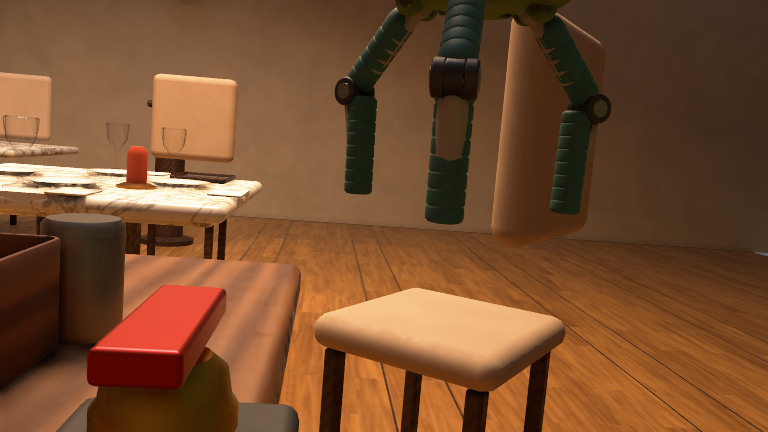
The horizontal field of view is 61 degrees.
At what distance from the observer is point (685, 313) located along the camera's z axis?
446.1 centimetres

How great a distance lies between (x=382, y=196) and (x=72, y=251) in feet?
23.741

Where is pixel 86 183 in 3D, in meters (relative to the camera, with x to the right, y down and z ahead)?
(-0.998, -0.109, 2.200)

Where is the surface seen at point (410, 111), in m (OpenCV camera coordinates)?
(0.310, -1.222, 7.663)

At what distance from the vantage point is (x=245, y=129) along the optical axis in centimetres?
752.7

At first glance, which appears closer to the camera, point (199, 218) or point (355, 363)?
point (199, 218)

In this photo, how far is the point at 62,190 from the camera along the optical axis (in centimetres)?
203.1

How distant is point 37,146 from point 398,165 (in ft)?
12.923

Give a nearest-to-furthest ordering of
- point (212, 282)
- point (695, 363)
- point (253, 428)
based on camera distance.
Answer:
point (253, 428) → point (212, 282) → point (695, 363)

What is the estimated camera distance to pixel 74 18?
7.231 metres

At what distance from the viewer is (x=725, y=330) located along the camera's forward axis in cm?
407.6

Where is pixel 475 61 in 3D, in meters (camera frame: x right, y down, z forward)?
(0.030, -0.051, 0.215)

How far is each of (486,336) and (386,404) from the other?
1.030 meters

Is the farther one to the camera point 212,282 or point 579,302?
point 579,302

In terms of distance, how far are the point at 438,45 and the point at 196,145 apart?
13.910ft

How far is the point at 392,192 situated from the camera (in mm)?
7757

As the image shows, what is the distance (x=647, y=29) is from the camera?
7789 mm

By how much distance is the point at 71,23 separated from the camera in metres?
7.234

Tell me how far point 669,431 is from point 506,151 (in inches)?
64.68

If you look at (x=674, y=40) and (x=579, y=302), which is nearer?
(x=579, y=302)

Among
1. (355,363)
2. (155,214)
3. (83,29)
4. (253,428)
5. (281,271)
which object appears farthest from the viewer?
(83,29)

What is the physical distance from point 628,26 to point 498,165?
7215mm

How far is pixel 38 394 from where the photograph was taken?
43.3cm
